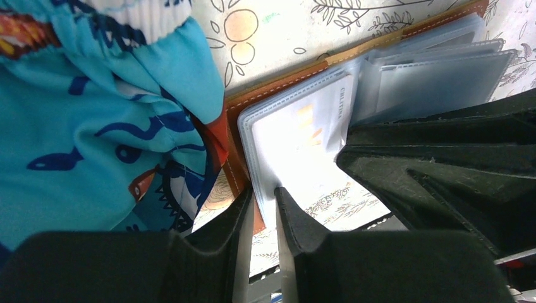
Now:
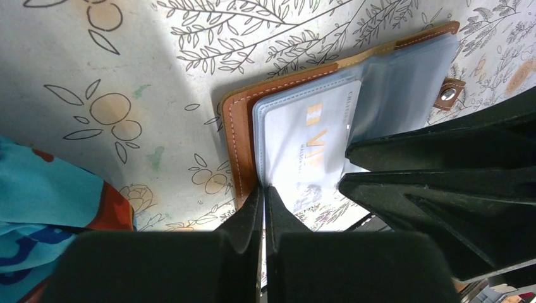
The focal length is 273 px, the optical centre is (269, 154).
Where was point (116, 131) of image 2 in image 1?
[234, 50]
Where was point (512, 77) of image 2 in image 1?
hidden
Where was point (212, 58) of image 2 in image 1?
[333, 8]
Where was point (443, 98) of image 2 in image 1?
hidden
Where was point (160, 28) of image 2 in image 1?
out of view
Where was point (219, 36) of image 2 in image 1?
out of view
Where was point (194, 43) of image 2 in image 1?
out of view
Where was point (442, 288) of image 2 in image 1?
on the gripper
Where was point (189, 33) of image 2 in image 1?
out of view
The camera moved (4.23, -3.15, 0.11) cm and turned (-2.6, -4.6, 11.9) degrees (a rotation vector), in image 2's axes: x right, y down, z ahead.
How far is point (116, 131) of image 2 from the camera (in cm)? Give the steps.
Match in image 1: (234, 50)
Lens distortion: small
Corrected for the turn = (234, 50) rotated by (2.6, 4.6, -11.9) degrees = (233, 44)
Shift in x = 233 - 116 = 117 px
Pixels from centre = 233 - 269 = -36 px
Depth = (focal length * move right - pixels from centre * move ahead) / shift = (273 * 4.23 - (-36) * 0.11) / 117 = (1154.79 - (-3.96)) / 117 = 1158.75 / 117 = 9.9 cm
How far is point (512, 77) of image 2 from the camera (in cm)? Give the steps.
Match in image 1: hidden, so can't triangulate
Depth: about 27.1 cm
